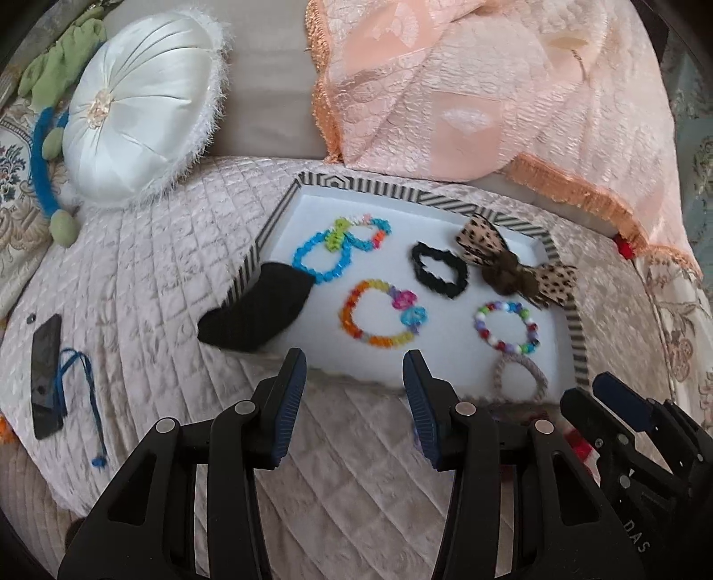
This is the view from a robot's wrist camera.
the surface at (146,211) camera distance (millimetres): 319
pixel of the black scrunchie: (439,270)
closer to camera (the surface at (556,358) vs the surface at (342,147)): surface at (556,358)
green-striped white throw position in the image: Green-striped white throw not visible.
